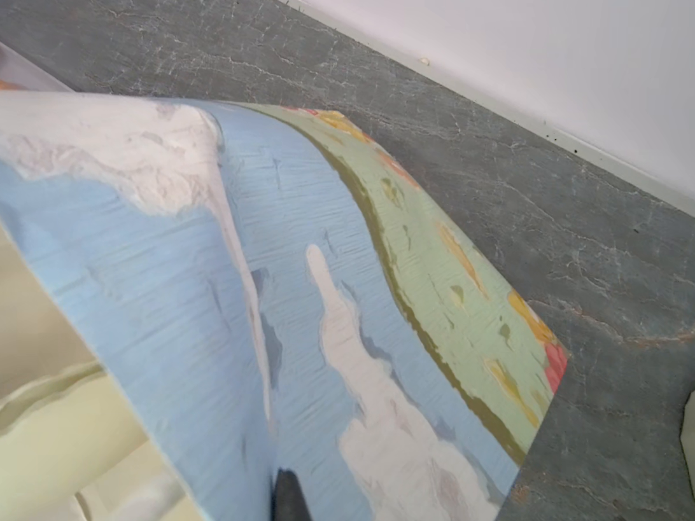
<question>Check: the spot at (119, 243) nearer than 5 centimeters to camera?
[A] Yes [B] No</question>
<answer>[B]</answer>
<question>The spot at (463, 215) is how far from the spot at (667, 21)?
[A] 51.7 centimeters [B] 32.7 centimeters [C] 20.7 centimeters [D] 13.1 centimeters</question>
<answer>[C]</answer>
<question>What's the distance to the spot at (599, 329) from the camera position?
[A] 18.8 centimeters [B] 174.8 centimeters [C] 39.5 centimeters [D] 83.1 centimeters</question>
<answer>[C]</answer>
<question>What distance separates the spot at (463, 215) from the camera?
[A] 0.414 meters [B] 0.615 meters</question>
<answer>[A]</answer>
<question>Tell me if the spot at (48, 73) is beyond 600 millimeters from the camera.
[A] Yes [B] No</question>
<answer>[B]</answer>
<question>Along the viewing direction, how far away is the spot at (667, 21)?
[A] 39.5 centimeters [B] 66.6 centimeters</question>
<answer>[A]</answer>
